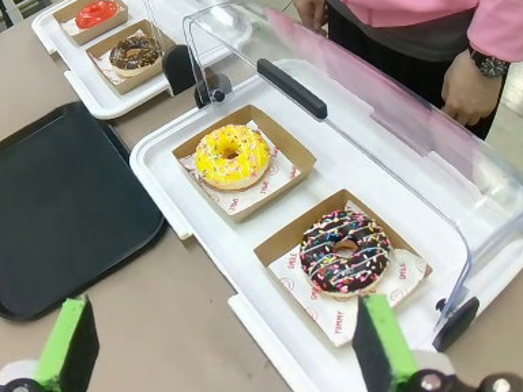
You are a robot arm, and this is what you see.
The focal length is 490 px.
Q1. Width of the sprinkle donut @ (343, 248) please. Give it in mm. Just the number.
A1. 90

